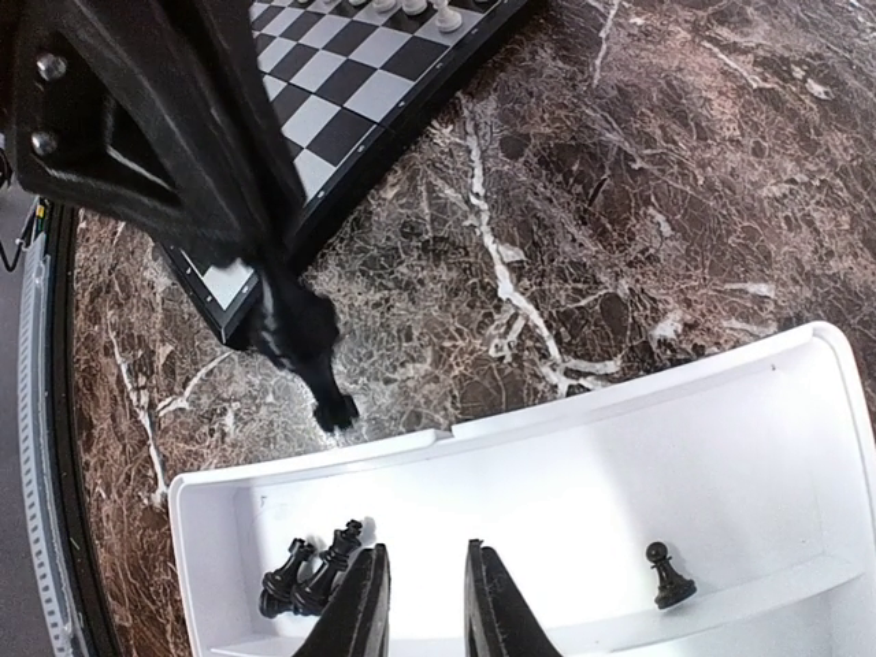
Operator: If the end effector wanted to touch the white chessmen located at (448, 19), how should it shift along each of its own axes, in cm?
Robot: You'd move 1.2 cm to the right, 14.9 cm up and 22.3 cm forward.
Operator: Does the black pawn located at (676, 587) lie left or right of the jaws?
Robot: The black pawn located at (676, 587)? right.
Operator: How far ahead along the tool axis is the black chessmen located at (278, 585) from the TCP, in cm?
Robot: It's 5.1 cm.
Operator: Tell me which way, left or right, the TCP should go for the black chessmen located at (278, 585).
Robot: Left, as far as I can tell.
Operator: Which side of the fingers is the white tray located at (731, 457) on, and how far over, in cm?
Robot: Roughly 11.2 cm to the right.
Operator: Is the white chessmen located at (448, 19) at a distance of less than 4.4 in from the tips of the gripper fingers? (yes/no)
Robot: No.
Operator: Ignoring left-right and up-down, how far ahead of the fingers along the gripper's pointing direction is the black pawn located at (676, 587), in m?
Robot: About 0.016 m along the axis.
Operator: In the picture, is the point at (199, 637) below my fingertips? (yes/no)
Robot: Yes.
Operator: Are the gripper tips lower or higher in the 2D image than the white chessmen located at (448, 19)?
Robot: In the 2D image, the gripper tips appear lower than the white chessmen located at (448, 19).
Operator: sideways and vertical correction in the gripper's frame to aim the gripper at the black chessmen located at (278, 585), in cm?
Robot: The in-plane displacement from the gripper axis to the black chessmen located at (278, 585) amounts to 6.6 cm to the left and 9.3 cm down.
